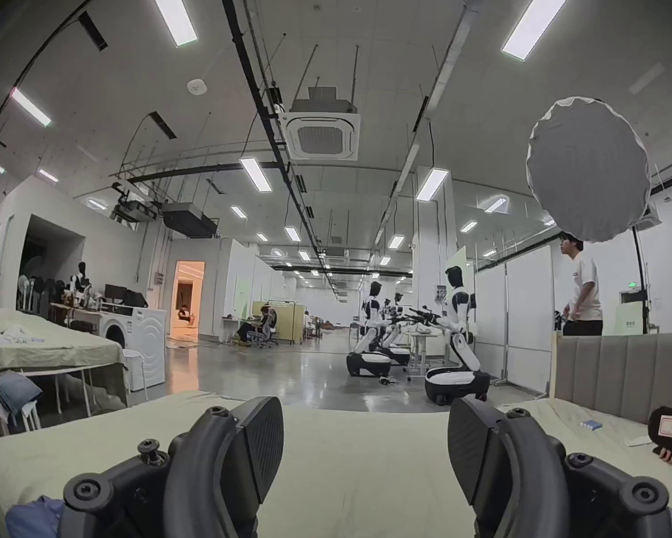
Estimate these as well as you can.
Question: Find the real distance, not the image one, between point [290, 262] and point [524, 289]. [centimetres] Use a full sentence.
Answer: The Euclidean distance from point [290, 262] to point [524, 289] measures 751 cm.

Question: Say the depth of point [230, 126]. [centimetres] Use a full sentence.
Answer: Looking through the camera, point [230, 126] is about 531 cm away.

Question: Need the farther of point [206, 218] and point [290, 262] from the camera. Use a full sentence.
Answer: Seen from the camera, of point [206, 218] and point [290, 262] the further one is point [290, 262].

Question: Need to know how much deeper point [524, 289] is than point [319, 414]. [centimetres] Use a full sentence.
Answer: The depth offset of point [524, 289] relative to point [319, 414] is 172 cm.

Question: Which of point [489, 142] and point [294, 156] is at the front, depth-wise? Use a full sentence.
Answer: In the comparison between point [489, 142] and point [294, 156], the closer to the camera is point [294, 156].

